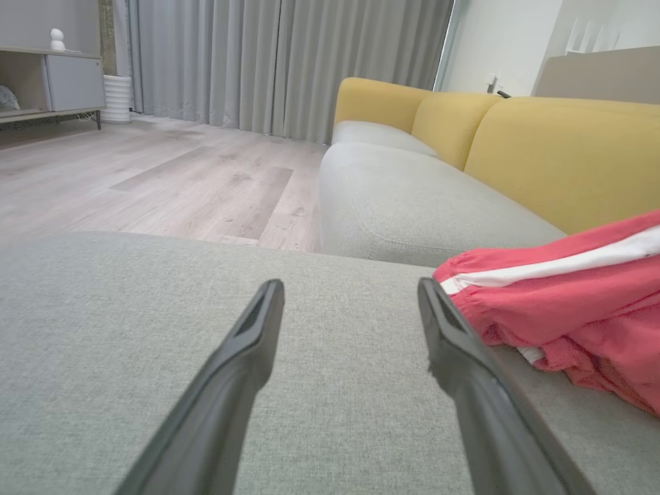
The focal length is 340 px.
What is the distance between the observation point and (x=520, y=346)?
9.37 inches

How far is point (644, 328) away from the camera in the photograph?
0.20 m

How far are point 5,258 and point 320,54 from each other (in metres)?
3.52

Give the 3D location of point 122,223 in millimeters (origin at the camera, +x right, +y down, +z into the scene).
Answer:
(-743, -85, 1237)

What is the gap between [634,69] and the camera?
1.08 meters

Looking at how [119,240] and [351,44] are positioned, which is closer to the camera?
[119,240]

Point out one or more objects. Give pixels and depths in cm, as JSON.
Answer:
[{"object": "garment", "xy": [631, 295], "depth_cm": 19.9}]

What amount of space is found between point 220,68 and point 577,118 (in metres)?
3.31

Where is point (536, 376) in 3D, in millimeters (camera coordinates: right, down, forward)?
(162, 101, 248)

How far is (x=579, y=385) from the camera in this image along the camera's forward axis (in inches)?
9.53

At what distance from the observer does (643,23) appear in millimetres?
1346

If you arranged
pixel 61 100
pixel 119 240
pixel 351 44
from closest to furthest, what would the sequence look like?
pixel 119 240
pixel 61 100
pixel 351 44

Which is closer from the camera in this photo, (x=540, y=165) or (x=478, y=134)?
(x=540, y=165)

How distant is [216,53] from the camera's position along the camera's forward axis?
3301 millimetres

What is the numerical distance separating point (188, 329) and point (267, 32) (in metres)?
3.67

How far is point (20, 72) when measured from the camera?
1.95 metres

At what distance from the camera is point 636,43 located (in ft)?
4.47

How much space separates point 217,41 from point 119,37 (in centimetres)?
81.6
